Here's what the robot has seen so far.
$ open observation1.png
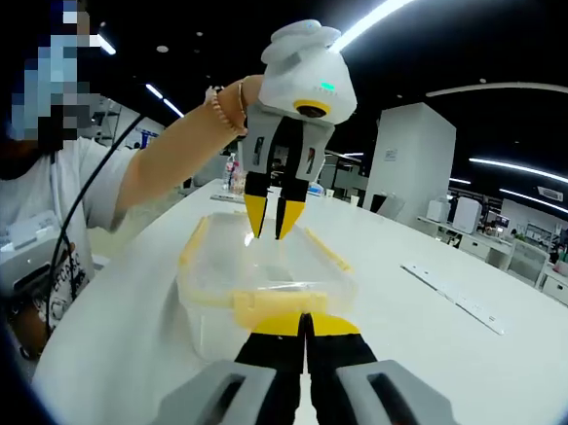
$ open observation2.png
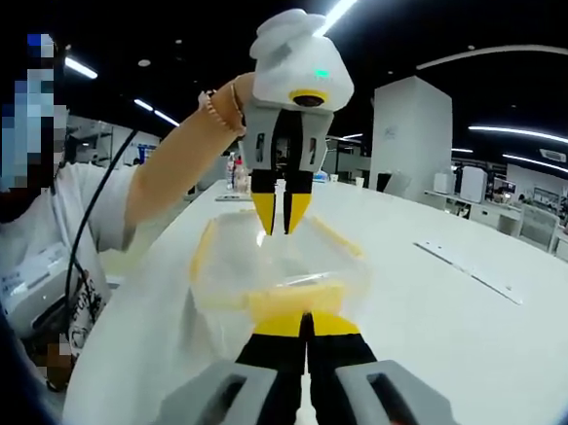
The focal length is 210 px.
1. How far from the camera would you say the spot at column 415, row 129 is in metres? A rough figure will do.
Approx. 2.4 meters.
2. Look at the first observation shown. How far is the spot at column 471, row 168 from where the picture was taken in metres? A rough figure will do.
Approx. 3.4 meters.
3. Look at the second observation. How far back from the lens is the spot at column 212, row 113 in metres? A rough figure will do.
Approx. 0.2 meters.
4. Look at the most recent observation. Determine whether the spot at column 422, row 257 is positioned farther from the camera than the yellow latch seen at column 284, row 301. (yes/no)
Yes.
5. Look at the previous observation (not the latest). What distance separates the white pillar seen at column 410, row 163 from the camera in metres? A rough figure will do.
Approx. 2.6 meters.
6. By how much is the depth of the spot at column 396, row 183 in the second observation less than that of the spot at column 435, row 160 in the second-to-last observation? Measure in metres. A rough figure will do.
0.7 meters.
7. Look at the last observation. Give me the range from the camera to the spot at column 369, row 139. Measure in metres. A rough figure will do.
Approx. 4.0 meters.
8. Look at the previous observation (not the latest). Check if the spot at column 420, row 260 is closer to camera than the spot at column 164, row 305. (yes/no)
No.
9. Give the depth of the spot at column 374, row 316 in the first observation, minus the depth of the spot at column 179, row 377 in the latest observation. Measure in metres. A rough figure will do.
0.1 meters.
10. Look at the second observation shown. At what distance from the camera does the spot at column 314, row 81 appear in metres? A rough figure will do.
Approx. 0.1 meters.
